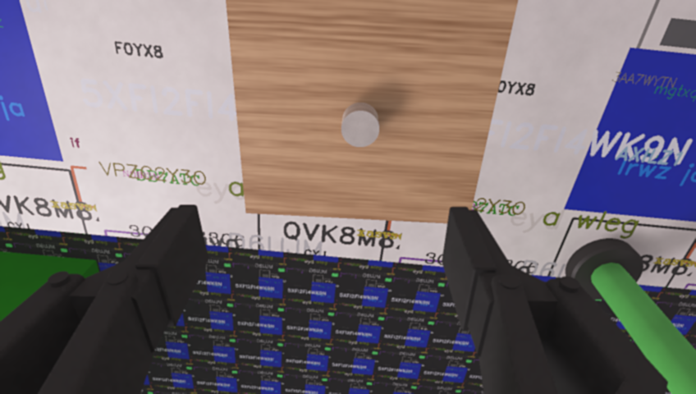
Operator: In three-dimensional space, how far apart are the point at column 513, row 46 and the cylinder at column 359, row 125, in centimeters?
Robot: 17.6
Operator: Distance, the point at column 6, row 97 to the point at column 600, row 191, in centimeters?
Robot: 70.1
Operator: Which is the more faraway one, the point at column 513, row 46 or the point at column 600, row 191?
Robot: point at column 600, row 191
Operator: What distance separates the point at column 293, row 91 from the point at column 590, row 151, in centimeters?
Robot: 34.6
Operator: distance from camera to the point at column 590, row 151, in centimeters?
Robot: 46.6
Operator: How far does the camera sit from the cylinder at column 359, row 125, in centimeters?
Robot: 42.6
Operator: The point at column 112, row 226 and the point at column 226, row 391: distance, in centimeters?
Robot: 142.0
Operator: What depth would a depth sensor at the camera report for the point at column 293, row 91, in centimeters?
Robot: 44.2
